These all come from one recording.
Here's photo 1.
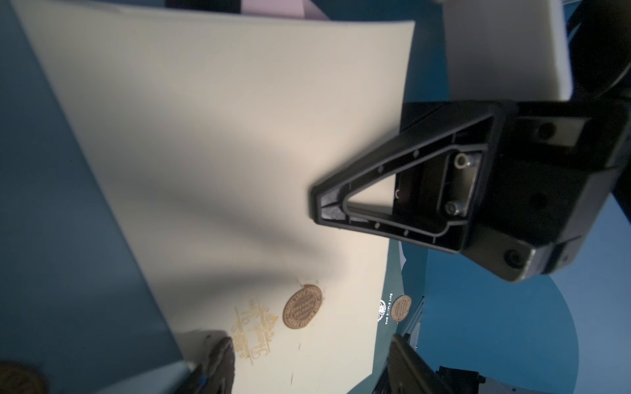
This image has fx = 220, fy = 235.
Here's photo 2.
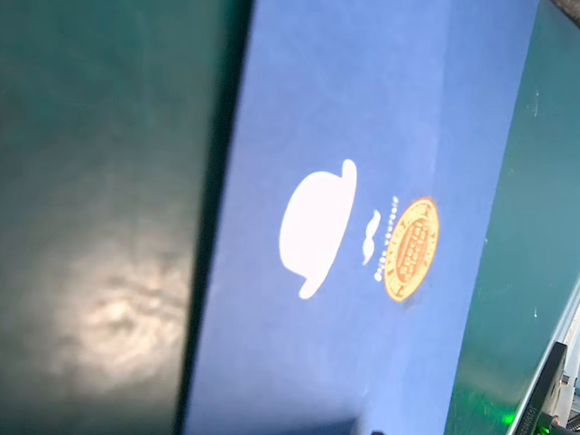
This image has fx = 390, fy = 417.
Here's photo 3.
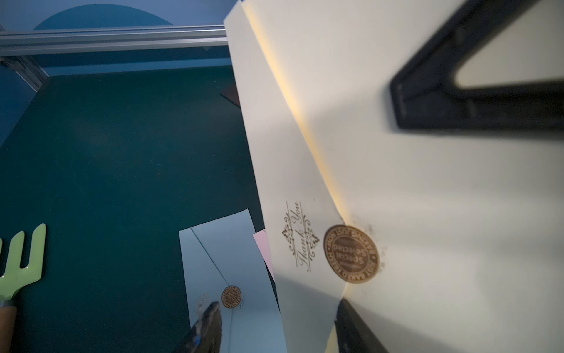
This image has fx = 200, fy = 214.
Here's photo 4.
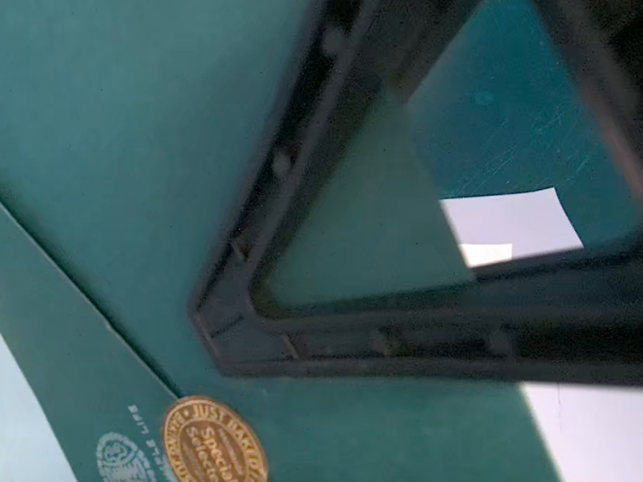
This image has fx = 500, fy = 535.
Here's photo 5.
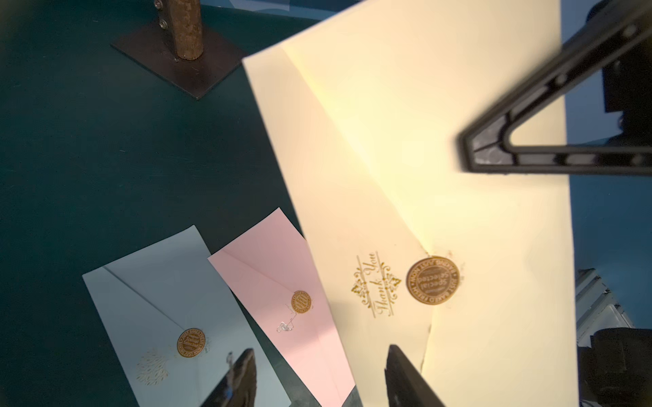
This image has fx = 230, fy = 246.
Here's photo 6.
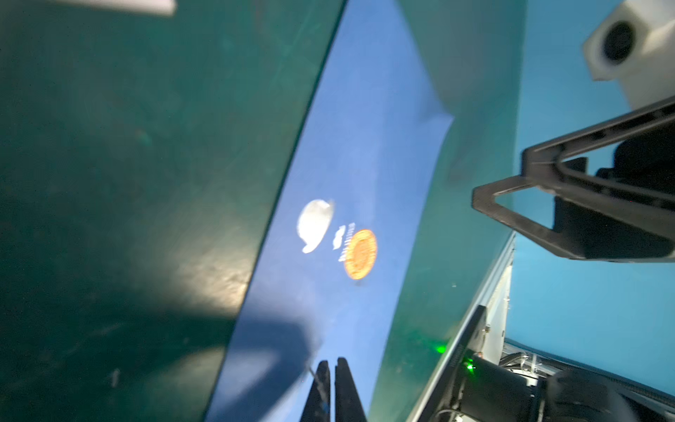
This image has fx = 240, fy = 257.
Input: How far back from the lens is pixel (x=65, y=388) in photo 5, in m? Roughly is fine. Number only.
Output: 0.20
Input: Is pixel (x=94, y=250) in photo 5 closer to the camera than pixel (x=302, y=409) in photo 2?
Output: No.
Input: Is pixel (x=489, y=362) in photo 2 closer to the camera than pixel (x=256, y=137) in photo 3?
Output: No.
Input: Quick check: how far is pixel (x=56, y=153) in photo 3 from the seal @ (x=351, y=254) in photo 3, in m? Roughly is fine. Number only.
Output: 0.53
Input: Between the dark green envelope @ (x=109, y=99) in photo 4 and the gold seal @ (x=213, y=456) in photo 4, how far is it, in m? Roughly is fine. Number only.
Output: 0.07
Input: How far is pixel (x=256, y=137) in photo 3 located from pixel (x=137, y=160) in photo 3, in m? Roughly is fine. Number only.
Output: 0.34
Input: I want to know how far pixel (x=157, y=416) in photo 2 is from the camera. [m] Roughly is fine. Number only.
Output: 0.06
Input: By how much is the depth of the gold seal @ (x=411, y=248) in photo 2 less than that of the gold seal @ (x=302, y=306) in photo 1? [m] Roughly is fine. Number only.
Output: 0.03
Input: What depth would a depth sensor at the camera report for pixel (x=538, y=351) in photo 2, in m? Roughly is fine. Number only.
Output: 0.25
